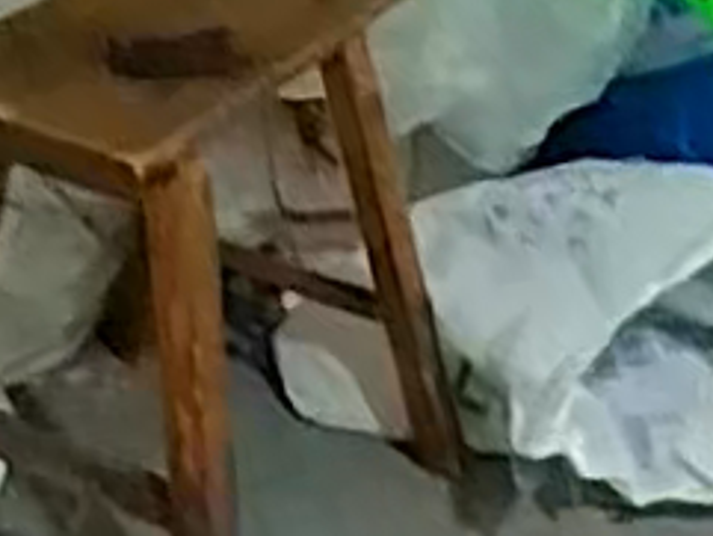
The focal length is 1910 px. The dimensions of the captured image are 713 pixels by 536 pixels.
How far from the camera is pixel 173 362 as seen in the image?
1.32 m

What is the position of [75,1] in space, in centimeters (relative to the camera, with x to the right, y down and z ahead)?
(-21.0, -20.0, 145.2)

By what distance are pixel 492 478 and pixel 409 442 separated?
8.8cm

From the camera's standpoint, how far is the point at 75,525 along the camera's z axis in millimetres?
1591

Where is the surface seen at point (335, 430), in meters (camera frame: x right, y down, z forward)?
(-0.019, 0.150, 1.769)

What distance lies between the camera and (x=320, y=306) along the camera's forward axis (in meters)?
1.73

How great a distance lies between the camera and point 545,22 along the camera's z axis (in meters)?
1.54

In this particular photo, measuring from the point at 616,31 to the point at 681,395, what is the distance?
32.0cm

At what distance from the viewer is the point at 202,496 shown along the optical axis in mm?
1376

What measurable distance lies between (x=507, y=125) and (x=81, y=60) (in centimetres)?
36.1

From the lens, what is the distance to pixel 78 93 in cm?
133.2

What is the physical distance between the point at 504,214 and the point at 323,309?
0.20 m

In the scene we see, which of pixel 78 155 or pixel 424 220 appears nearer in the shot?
pixel 78 155

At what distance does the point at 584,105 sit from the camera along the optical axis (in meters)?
1.62

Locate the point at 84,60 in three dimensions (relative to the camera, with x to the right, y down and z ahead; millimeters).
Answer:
(-200, -153, 1427)

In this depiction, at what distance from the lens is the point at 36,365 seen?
1.72 m

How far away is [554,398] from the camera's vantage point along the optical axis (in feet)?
5.00

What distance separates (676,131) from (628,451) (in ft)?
0.94

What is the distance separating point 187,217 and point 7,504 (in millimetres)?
425
